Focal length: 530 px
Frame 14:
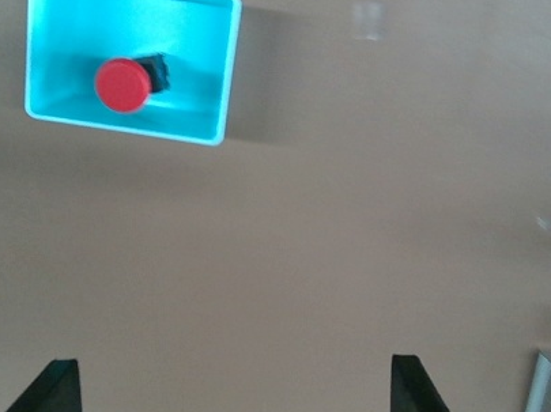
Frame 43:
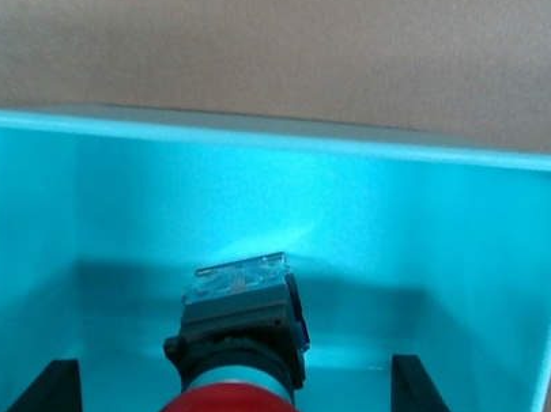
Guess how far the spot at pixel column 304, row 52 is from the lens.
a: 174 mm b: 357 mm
a
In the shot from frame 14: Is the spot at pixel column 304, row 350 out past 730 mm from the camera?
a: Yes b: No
b
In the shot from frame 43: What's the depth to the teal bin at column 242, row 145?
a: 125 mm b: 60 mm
a
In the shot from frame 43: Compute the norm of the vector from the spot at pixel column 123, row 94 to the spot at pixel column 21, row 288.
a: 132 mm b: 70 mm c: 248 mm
b
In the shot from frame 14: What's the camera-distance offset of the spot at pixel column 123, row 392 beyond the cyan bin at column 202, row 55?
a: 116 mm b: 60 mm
a
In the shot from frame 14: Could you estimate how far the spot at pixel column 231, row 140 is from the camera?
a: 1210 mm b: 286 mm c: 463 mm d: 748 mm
c
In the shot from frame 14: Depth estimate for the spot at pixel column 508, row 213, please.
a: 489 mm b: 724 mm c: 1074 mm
a
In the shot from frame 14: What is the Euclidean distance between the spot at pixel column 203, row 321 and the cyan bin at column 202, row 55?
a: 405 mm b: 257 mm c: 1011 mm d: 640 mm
b
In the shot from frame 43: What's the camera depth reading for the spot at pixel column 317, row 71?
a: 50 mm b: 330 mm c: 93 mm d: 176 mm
d
